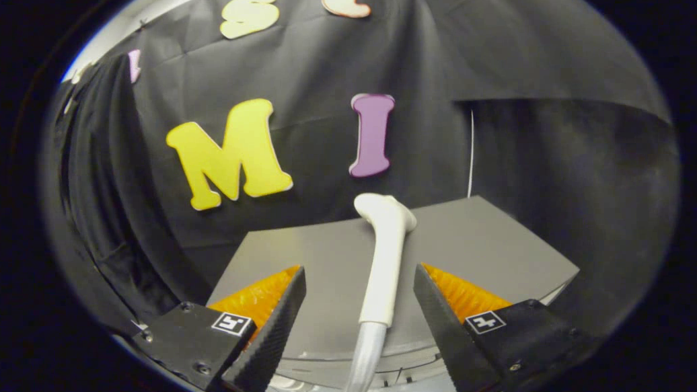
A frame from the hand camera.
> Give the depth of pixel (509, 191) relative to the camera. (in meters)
0.506 meters.
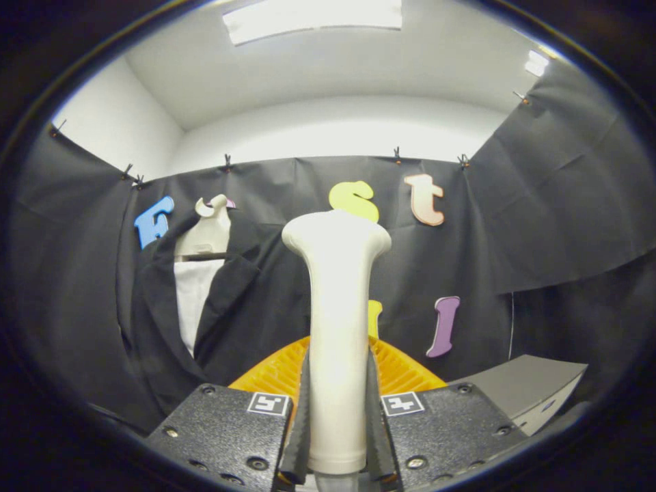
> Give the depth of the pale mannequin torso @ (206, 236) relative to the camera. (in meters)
0.361 meters.
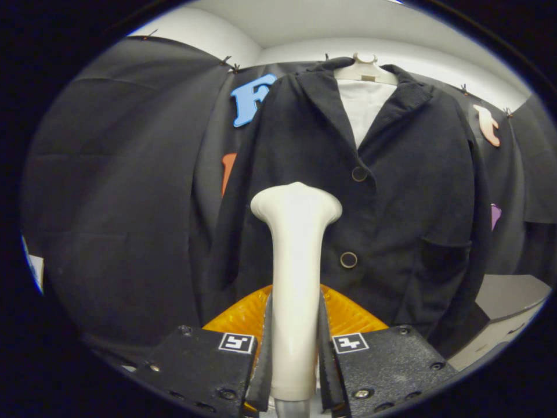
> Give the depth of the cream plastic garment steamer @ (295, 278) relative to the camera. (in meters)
0.115 meters.
